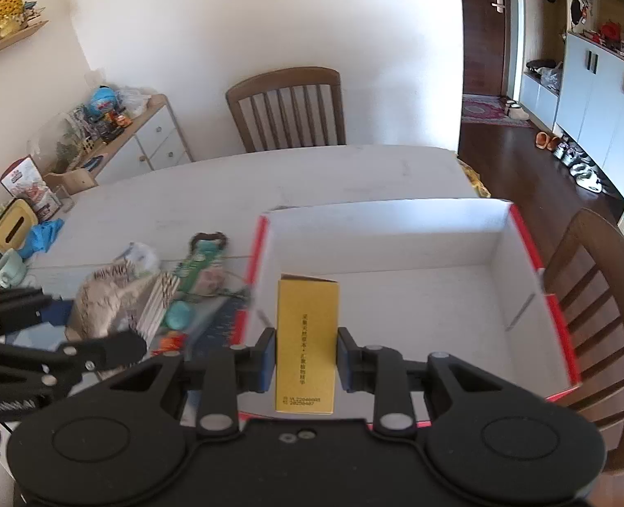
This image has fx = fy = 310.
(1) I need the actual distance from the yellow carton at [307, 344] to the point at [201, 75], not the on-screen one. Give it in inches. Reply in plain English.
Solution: I get 52.4 in.
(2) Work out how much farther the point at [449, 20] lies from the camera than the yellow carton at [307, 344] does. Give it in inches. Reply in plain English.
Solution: Estimated 27.6 in.
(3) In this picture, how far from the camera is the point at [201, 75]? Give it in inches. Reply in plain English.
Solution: Somewhere near 42.7 in.
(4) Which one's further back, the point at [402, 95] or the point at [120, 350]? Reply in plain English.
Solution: The point at [402, 95], it's more distant.
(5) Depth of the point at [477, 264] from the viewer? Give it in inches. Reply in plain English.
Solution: It's roughly 14.1 in from the lens.
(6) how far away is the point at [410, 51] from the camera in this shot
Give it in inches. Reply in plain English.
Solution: Estimated at 38.1 in.
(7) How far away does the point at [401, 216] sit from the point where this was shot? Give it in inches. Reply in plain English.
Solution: Depth: 12.6 in.
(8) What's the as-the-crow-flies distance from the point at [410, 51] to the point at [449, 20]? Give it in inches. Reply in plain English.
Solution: That's roughly 8.8 in.
